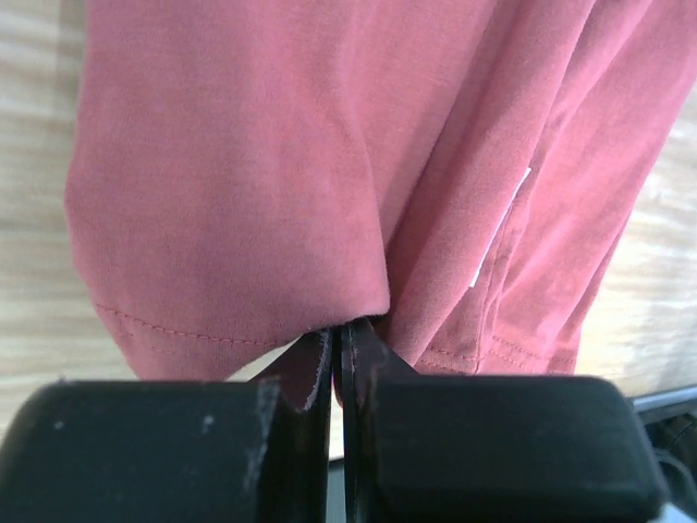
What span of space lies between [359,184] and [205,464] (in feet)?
0.355

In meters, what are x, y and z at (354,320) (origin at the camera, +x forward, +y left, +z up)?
(0.126, -0.001, -0.017)

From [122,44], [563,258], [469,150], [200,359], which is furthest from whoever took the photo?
[563,258]

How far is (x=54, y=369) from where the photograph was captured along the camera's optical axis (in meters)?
0.116

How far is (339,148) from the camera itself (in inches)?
4.96

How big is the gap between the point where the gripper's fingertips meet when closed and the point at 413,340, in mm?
27

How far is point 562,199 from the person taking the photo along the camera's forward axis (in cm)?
17.7

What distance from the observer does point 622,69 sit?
16.8 cm

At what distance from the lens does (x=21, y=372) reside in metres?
0.113

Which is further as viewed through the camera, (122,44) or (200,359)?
(200,359)

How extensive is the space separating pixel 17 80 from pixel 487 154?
12.8cm

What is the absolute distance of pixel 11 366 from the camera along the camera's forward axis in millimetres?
111

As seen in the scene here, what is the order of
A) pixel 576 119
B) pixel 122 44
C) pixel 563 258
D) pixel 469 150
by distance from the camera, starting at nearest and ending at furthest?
1. pixel 122 44
2. pixel 469 150
3. pixel 576 119
4. pixel 563 258

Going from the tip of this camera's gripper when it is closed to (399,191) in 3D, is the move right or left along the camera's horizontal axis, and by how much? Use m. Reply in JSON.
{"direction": "right", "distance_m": 0.020}

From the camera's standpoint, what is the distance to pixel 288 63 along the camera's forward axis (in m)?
0.112

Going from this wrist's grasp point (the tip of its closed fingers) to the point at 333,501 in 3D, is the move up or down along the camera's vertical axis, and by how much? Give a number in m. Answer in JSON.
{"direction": "down", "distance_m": 0.080}

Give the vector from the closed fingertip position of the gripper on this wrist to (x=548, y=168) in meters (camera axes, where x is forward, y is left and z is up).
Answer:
(0.018, -0.081, 0.056)

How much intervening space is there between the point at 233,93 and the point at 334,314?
0.210 ft

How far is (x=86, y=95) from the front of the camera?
0.097 meters

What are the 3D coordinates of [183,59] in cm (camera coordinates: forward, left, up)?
(10.0, 3.9, 4.8)

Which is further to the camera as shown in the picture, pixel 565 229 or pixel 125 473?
pixel 565 229

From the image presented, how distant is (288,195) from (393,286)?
0.053 meters

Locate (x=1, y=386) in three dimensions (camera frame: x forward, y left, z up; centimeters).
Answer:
(11.2, 9.2, -3.2)

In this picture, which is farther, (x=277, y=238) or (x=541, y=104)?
(x=541, y=104)

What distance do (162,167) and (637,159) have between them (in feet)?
0.637

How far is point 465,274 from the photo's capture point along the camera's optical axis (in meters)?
0.149

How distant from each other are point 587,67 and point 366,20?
8.5cm
